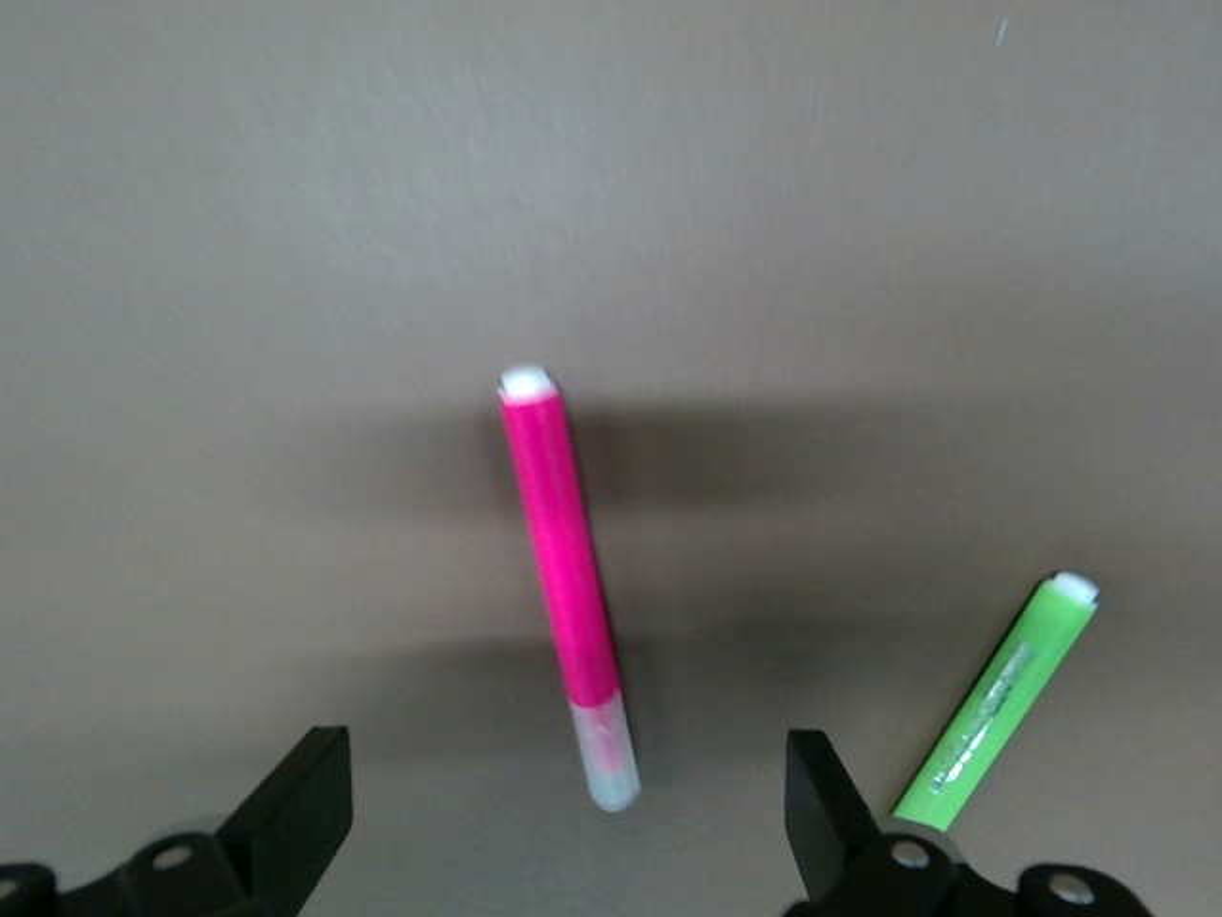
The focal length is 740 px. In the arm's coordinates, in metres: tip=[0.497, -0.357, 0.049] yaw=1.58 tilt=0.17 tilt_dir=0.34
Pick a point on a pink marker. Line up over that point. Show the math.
Pink marker: at (566, 583)
Where the gripper would land: (571, 644)
Error right in the image ≈ -0.002 m
Error up in the image ≈ 0.018 m
Image right, in the arm's axes = (cos(yaw), sin(yaw)) = (cos(1.58), sin(1.58)) = (-0.009, 1.000)
Image up, in the arm's axes = (-sin(yaw), cos(yaw)) = (-1.000, -0.009)
Move = error right × image right + error up × image up = -0.002 × (-0.009, 1.000) + 0.018 × (-1.000, -0.009) = (-0.018, -0.002) m
Goal = tip + move = (0.497, -0.357) + (-0.018, -0.002) = (0.479, -0.359) m
Length of the move = √((-0.018)² + (-0.002)²) = 0.018 m
Already lined up (within 0.02 m)? 0.018 < 0.02, so yes
